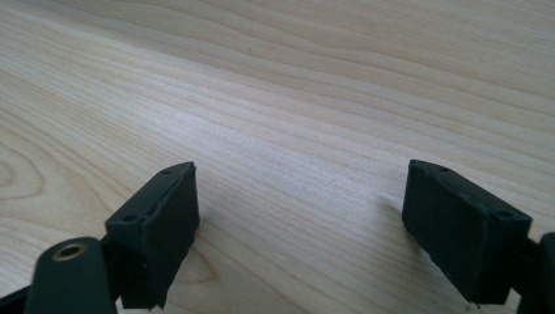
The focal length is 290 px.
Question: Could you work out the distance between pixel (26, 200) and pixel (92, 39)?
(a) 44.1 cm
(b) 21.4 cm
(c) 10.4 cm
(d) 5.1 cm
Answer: c

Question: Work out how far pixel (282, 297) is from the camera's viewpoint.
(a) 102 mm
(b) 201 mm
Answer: a

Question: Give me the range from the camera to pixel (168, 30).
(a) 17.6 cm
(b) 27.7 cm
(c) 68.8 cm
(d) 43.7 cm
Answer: a

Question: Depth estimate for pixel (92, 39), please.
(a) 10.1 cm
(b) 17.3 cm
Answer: b

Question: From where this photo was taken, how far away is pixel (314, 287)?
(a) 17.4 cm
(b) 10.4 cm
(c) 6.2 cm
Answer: b

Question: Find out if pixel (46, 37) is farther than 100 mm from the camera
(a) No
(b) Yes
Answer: b

